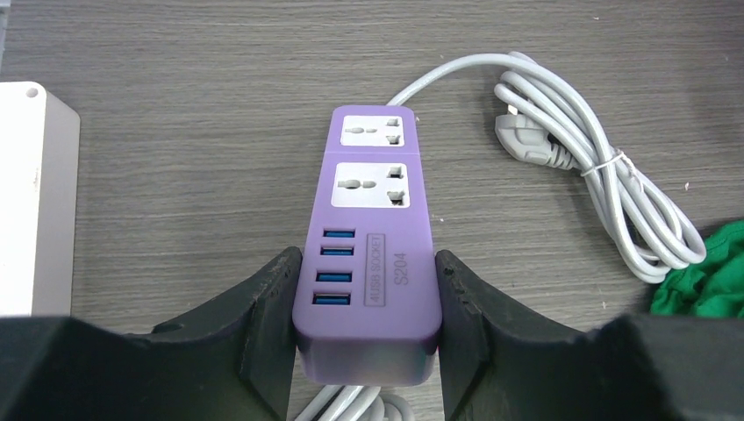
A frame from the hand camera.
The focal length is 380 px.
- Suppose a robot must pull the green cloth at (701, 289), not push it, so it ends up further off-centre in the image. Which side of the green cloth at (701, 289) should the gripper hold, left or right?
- right
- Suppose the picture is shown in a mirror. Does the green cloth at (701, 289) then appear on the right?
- no
